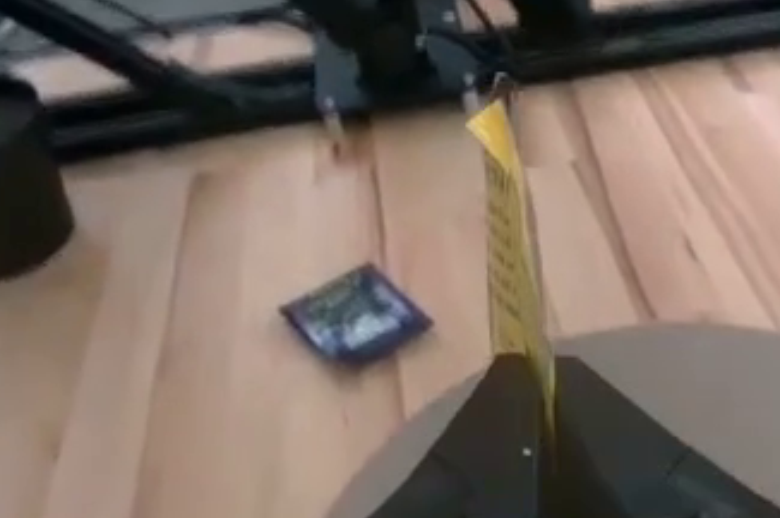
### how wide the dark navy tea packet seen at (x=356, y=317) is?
Approximately 2.3 in.

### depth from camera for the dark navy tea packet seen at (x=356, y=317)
17.5 in from the camera.

